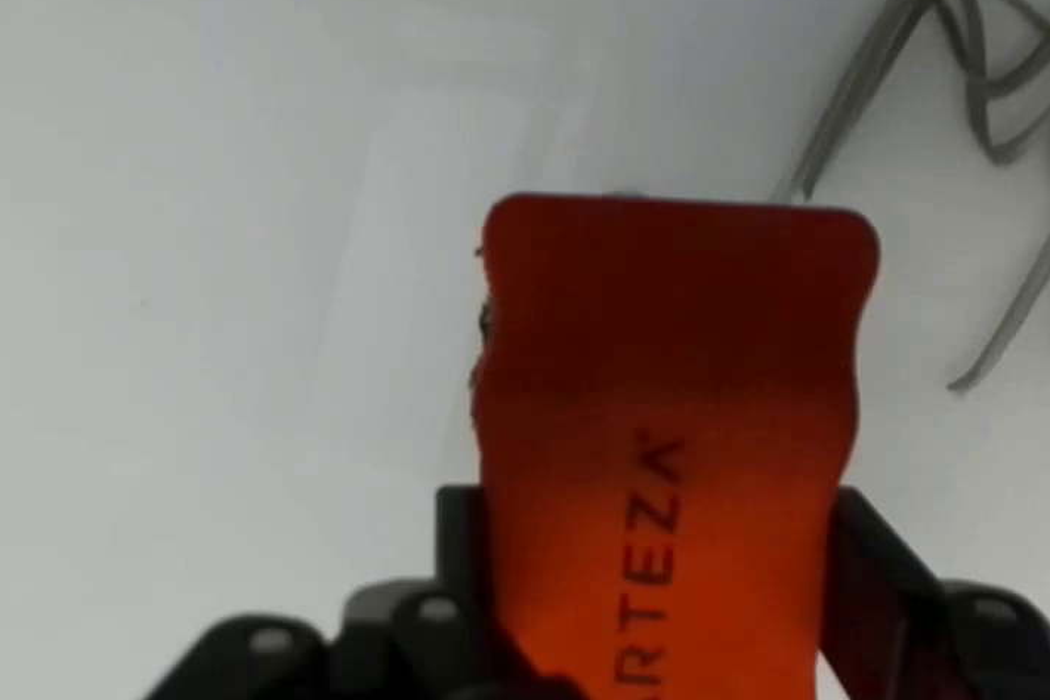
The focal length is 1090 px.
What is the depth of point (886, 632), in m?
0.135
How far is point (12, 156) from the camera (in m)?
0.270
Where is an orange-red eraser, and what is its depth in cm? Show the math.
Pixel: (673, 338)
Edge pixels: (481, 483), (831, 507)
Size in pixels = √((831 − 481)² + (507 − 483)²) = 351 px
Physical size ≈ 4.9 cm
Depth = focal length × physical size ÷ size in pixels = 1090 × 4.9 ÷ 351 = 15.2 cm
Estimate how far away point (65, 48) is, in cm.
26.3
